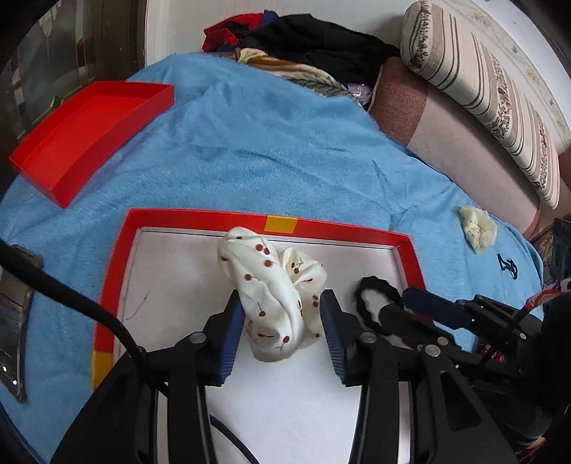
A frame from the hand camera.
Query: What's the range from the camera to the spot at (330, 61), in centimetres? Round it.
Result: 37 cm
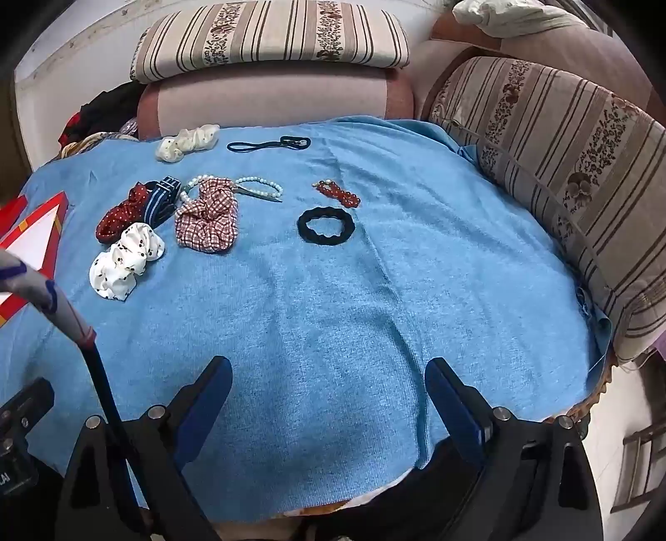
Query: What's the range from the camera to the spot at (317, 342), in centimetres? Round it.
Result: 19 cm
